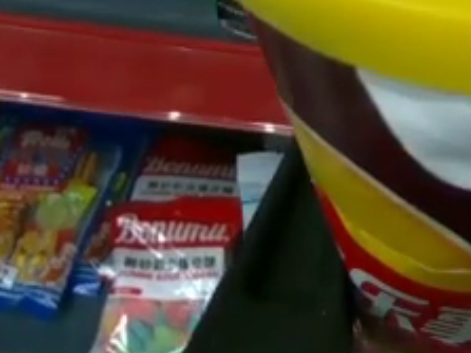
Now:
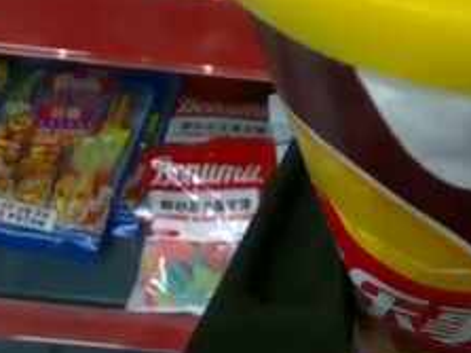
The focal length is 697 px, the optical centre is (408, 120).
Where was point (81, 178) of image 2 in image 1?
[44, 235]
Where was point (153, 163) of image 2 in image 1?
[118, 221]
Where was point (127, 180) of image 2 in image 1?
[91, 238]
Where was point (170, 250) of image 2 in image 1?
[131, 308]
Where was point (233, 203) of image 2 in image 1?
[198, 261]
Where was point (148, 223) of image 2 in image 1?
[111, 281]
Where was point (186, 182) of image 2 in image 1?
[152, 240]
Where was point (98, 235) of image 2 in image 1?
[58, 293]
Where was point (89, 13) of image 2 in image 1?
[79, 62]
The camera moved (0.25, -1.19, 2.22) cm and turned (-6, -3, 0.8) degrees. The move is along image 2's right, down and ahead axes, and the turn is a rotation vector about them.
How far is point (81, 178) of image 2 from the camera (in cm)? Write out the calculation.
Same point in image 1: (44, 235)
Lens distortion: small
With the camera's turn undone = (44, 235) rotated by (6, 3, -0.8) degrees = (94, 164)
Disparity in y = 164 - 178 = -14 px
Pixels from centre = 164 - 120 = 44 px
Depth = (focal length × move down - pixels from centre × move ahead) / disparity = (697 × (-1.19) - 44 × 2.22) / (-14) = (-829.43 - 97.68) / (-14) = -927.11 / (-14) = 66.2 cm
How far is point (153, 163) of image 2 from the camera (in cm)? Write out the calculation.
Same point in image 1: (118, 221)
Lens distortion: small
With the camera's turn undone = (118, 221) rotated by (6, 3, -0.8) degrees = (163, 150)
Disparity in y = 150 - 163 = -13 px
Pixels from centre = 150 - 120 = 30 px
Depth = (focal length × move down - pixels from centre × move ahead) / disparity = (697 × (-1.19) - 30 × 2.22) / (-13) = (-829.43 - 66.6) / (-13) = -896.03 / (-13) = 68.9 cm
